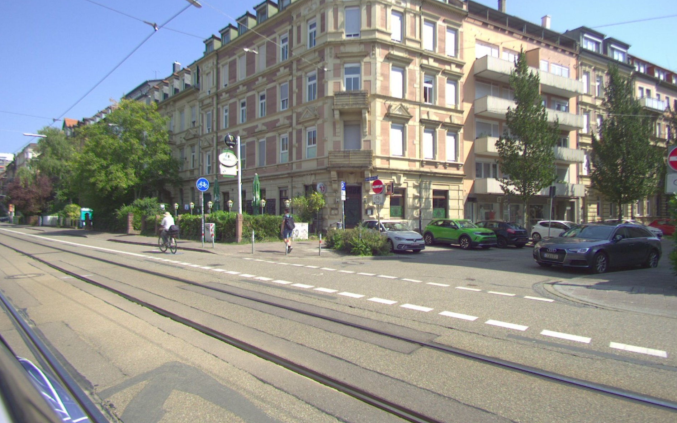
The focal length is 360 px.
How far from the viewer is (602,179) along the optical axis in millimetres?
25903

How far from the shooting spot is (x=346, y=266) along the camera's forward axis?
37.8 feet

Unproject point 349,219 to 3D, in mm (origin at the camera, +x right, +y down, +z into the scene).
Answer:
(699, 459, 22359)

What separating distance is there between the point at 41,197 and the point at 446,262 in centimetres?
7155

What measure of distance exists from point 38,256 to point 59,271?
5685mm

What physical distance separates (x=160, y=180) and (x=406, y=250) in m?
26.5

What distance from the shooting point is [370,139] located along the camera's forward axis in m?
21.9

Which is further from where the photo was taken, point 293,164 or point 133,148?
point 133,148

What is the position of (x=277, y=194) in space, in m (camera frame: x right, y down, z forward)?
(-4.45, -1.18, 25.84)

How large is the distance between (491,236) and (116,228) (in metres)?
30.3

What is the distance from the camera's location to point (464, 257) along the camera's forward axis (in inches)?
584

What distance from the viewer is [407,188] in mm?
22904

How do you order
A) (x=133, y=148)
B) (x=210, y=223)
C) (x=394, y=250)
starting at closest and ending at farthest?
1. (x=394, y=250)
2. (x=210, y=223)
3. (x=133, y=148)

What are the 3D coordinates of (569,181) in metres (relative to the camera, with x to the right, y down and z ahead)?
(19.89, -2.54, 30.94)

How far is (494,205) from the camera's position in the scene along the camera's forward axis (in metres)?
27.3

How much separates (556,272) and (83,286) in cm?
1199

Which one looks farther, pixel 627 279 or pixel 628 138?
pixel 628 138

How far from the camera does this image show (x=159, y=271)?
9940 mm

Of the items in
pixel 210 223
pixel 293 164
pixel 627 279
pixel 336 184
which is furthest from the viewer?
pixel 293 164

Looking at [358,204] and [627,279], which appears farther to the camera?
[358,204]

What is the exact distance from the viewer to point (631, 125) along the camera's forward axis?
82.2 ft

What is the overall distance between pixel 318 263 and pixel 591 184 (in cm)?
3065

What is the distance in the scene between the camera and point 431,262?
42.0ft
